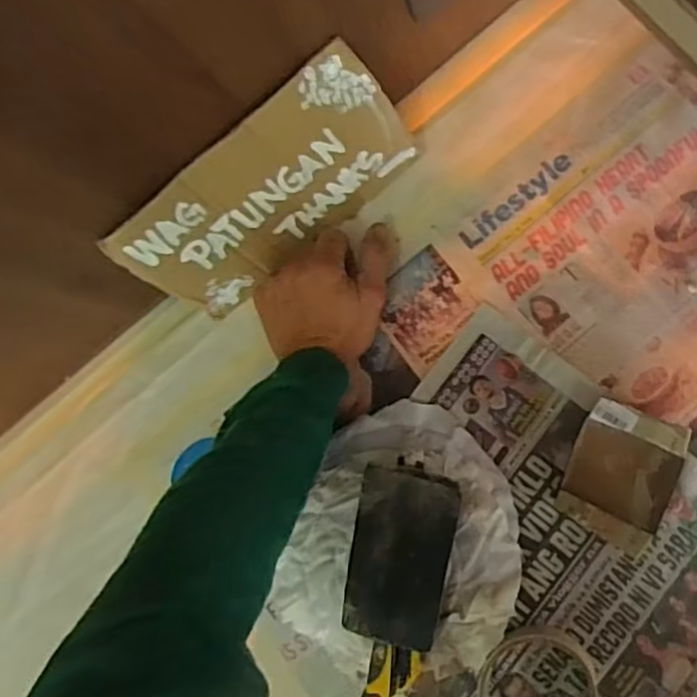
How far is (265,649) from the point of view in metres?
0.559

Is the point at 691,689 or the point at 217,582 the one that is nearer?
the point at 217,582

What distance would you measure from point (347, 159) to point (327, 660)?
39.0 cm

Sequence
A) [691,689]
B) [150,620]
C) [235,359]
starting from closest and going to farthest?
[150,620]
[691,689]
[235,359]

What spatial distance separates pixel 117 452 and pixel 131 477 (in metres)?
0.024

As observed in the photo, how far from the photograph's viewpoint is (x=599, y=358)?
0.494m

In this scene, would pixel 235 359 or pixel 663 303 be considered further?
pixel 235 359

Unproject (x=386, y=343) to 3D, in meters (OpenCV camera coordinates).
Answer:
(0.036, -0.005, 0.554)

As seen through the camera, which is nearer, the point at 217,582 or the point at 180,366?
the point at 217,582

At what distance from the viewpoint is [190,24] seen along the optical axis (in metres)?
0.416

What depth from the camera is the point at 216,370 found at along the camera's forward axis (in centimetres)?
60.5

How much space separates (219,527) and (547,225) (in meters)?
0.328

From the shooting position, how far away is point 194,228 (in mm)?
533

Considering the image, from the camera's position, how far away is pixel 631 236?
49.2cm

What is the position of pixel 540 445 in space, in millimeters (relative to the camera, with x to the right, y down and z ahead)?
(152, 76, 504)

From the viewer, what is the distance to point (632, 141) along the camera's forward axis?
0.500m

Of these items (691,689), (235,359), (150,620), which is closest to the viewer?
(150,620)

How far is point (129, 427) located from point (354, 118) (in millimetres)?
321

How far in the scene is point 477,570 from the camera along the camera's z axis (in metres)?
0.488

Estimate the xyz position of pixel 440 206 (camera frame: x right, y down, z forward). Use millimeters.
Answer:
(80, -119, 549)

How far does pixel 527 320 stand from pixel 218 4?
0.970ft

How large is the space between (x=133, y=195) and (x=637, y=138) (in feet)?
1.296

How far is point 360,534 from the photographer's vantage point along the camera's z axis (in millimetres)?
488
